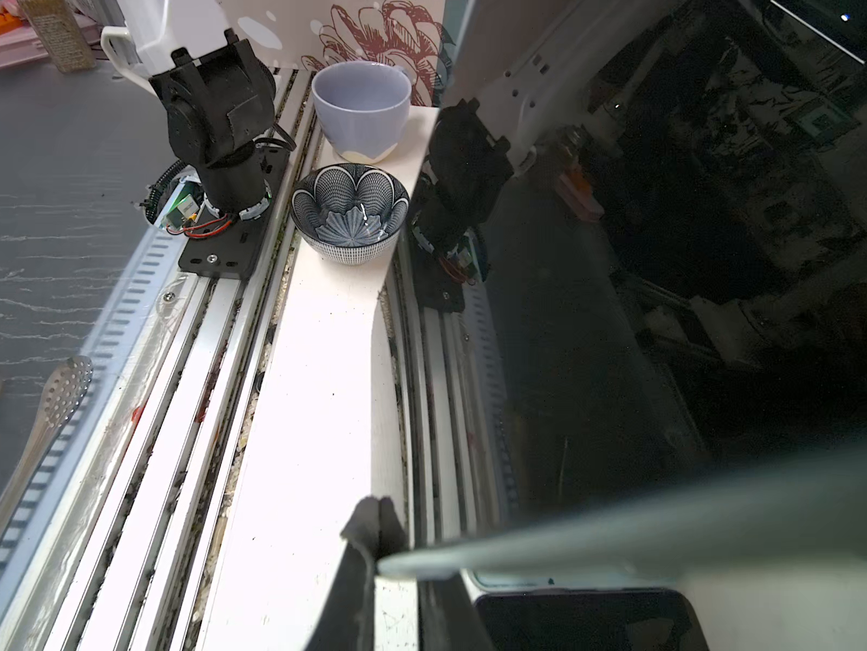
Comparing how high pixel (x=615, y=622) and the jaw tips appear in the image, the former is lower.
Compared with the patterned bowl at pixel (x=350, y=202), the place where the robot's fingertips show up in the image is lower.
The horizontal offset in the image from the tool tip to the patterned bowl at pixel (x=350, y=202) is 4.6 cm left.
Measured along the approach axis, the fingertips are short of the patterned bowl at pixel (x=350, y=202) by 34.7 cm.
